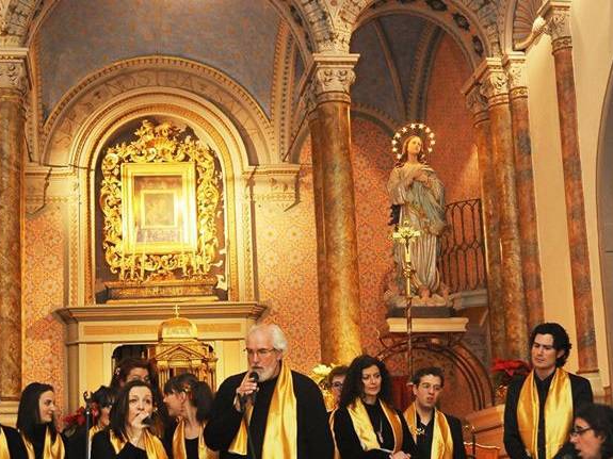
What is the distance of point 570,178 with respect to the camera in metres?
13.1

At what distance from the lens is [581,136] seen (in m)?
13.1

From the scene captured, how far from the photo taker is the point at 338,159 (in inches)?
561

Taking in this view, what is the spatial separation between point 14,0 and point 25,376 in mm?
5947

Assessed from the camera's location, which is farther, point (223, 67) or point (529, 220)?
point (223, 67)

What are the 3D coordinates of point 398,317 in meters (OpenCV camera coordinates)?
(1.14, 1.10, 14.96)

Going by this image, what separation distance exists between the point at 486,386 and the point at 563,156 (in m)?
4.27

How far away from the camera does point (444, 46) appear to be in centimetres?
1837

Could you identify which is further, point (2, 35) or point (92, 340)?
point (92, 340)

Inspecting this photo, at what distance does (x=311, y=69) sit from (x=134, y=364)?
7221 mm

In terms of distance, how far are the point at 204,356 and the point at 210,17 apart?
5.35 m

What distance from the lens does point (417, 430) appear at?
25.8 feet

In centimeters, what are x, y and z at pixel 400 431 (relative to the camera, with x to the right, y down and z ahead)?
(58, 126, 747)

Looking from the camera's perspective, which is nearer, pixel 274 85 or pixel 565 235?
pixel 565 235

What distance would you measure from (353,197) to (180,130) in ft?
17.7

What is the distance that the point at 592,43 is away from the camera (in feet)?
42.1

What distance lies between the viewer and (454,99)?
18209 mm

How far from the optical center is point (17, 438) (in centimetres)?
744

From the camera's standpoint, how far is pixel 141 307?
17620 millimetres

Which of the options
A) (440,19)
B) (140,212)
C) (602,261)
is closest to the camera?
(602,261)

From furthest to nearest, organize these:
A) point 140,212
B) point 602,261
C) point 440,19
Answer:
point 140,212
point 440,19
point 602,261

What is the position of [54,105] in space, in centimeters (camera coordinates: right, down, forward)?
(-384, -189, 1838)

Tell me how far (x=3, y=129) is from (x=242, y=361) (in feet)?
19.1
